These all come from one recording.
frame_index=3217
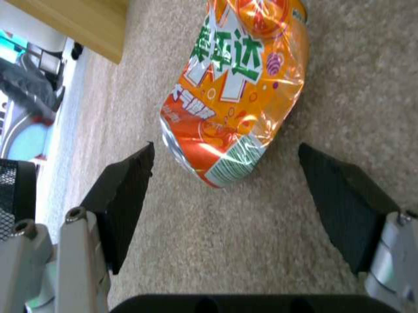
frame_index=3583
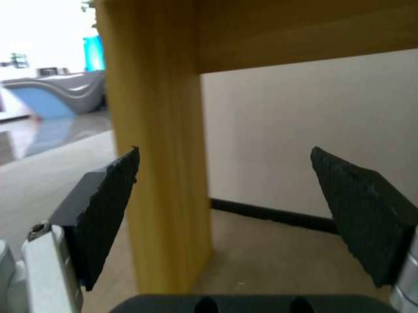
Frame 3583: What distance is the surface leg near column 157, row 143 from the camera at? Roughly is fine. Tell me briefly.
0.59 m from the camera.
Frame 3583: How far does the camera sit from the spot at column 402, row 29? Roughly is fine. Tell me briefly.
That's 0.42 m.
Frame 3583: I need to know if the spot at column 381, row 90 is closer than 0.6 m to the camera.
no
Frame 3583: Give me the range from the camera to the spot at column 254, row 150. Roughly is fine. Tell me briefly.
1.03 m from the camera.
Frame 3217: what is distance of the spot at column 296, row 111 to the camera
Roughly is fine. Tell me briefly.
It's about 0.13 m away.
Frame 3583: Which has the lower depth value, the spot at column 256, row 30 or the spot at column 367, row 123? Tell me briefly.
Should be the spot at column 256, row 30.
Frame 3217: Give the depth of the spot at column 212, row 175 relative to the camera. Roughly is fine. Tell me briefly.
The depth is 0.13 m.
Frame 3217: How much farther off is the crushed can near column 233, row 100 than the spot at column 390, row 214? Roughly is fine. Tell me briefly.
Around 0.06 m deeper.
